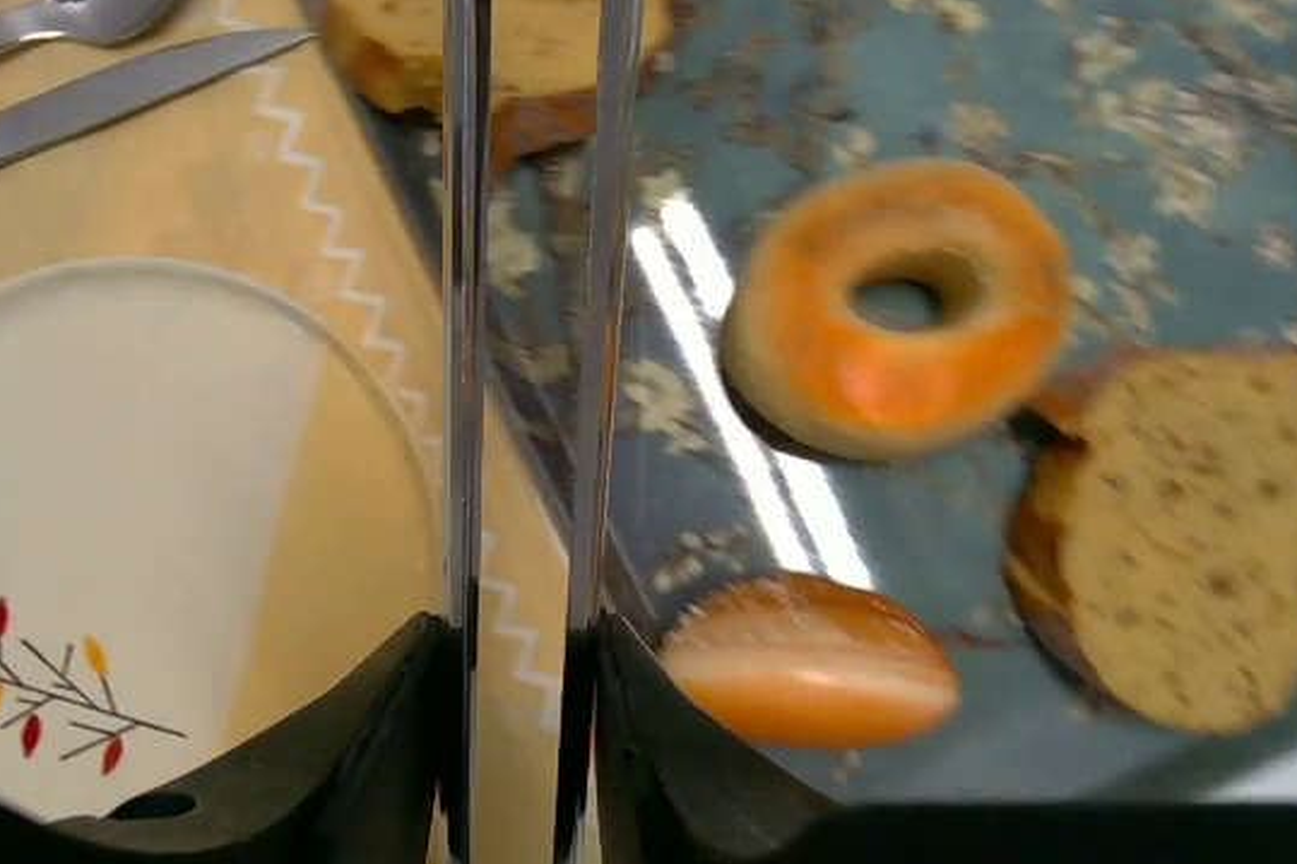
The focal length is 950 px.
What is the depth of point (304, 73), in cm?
31.1
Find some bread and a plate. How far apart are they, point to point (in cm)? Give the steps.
Bread: pixel (1170, 523), depth ~ 27.2 cm
Plate: pixel (128, 516), depth ~ 30.5 cm
Offset across the image ~ 31.8 cm
Depth offset = 30.5 - 27.2 = 3.3 cm
Distance = sqrt(offset across the image**2 + depth offset**2) = sqrt(31.8**2 + 3.3**2) = 32.0 cm
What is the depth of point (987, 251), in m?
0.26
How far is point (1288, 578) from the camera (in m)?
0.27
